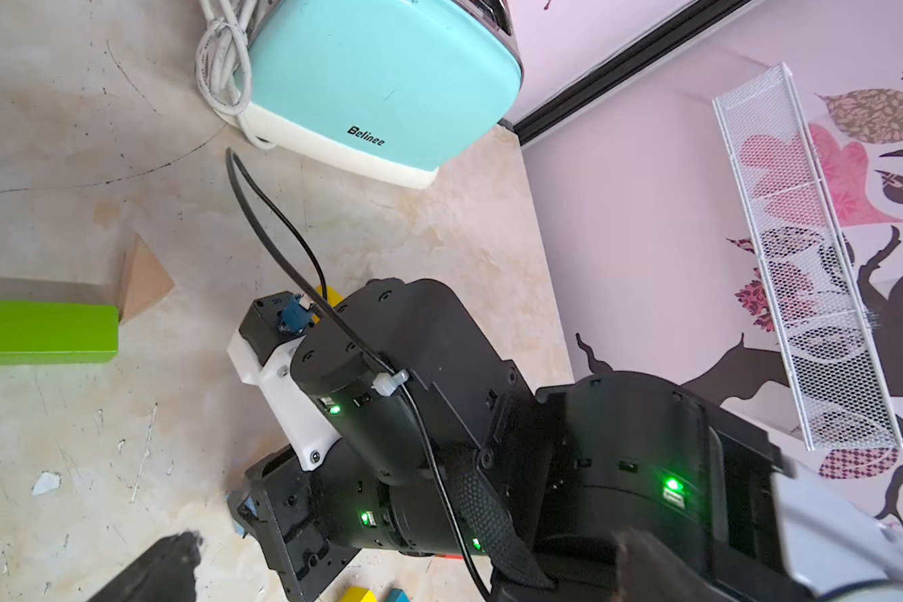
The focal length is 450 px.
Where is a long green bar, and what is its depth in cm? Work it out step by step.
Position in the image: (38, 332)
Edges: (52, 303), (52, 363)
Apparent size = 363 - 303 = 60 px
Real size ≈ 3.2 cm
Depth = focal length × real size / apparent size = 450 × 3.2 / 60 = 24.0 cm
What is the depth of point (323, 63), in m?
0.354
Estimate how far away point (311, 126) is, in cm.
41.3
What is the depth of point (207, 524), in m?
0.310
